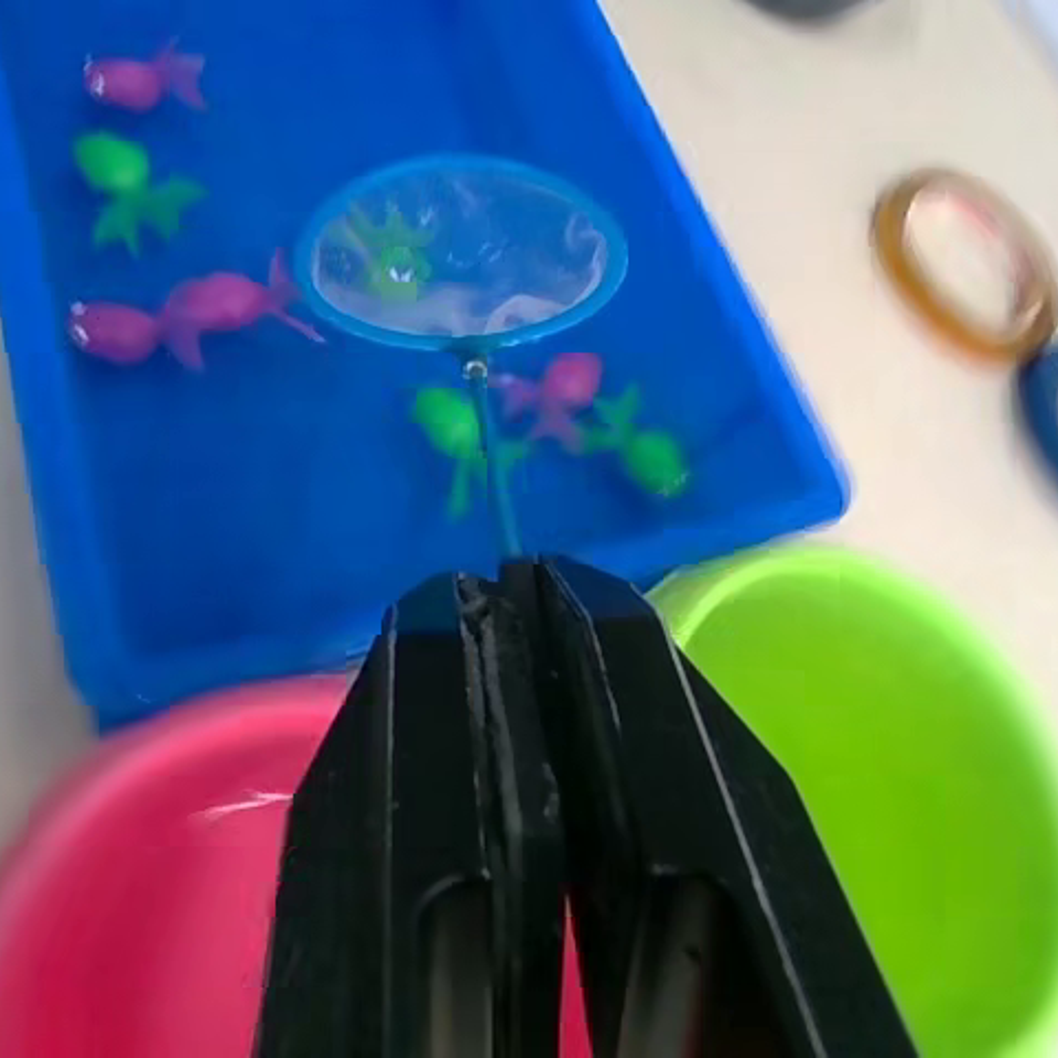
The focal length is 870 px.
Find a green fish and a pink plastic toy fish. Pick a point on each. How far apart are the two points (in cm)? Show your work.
Green fish: at (115, 166), depth ≈ 26.0 cm
Pink plastic toy fish: at (135, 87), depth ≈ 27.3 cm
Difference across the image ≈ 3.1 cm
Depth difference = 27.3 - 26.0 = 1.3 cm
Total distance = √(difference across the image² + depth difference²) = √(3.1² + 1.3²) = 3.4 cm
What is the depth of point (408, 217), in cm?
22.0
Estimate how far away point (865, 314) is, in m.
0.360
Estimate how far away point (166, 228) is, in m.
0.261
